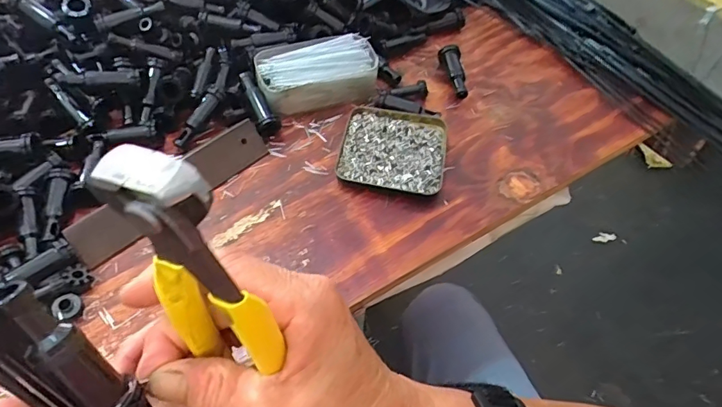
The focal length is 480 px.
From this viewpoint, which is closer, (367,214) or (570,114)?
(367,214)

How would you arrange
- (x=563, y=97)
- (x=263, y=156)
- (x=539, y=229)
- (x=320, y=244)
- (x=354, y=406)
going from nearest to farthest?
(x=354, y=406) < (x=320, y=244) < (x=263, y=156) < (x=563, y=97) < (x=539, y=229)

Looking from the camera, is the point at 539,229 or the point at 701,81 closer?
the point at 701,81

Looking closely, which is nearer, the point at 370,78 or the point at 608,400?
the point at 370,78

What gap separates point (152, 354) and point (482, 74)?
434 millimetres

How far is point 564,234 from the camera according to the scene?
1.245m

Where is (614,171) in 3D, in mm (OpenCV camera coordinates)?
(618, -77, 1171)

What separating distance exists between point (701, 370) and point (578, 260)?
1.329 feet

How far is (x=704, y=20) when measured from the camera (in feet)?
1.438

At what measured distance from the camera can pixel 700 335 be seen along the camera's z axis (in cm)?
115.7

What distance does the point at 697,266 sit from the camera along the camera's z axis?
3.458 feet

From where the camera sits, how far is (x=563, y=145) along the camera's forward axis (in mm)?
454

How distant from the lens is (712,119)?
1.495 ft

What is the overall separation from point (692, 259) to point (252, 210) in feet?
3.489

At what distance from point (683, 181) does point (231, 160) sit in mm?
995

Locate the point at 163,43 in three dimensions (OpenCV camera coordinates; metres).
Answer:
(-0.193, -0.157, 0.471)

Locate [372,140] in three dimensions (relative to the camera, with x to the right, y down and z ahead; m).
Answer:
(0.011, -0.059, 0.451)

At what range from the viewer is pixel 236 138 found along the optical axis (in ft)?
1.431

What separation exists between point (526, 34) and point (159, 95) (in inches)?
15.59

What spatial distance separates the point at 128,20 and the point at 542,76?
1.367 feet

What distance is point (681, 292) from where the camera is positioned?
112.0cm

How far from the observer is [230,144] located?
43.4 cm

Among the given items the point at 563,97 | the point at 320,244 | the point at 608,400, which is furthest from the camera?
the point at 608,400
